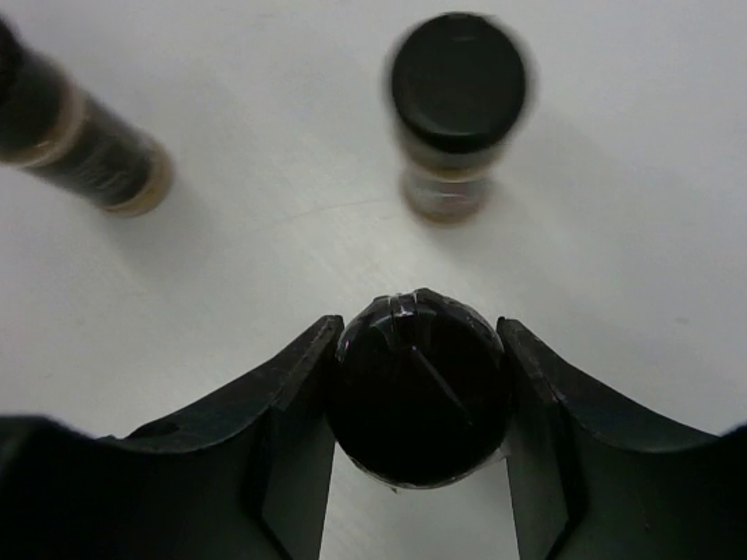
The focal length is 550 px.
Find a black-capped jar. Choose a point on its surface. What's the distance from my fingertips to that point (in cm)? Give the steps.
Where the fingertips would meet: pixel (418, 328), depth ≈ 14.9 cm
Black-capped jar: pixel (43, 126), depth ≈ 16.5 cm
Forward = object depth - fingertip depth = 16.5 - 14.9 = 1.6 cm
Right of the fingertips ≈ -11.5 cm
Down from the fingertips ≈ -5.9 cm
Distance = √(forward² + right² + down²) = √(1.6² + (-11.5)² + (-5.9)²) = 13.0 cm
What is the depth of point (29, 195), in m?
0.25
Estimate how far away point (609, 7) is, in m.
0.26
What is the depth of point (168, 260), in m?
0.24
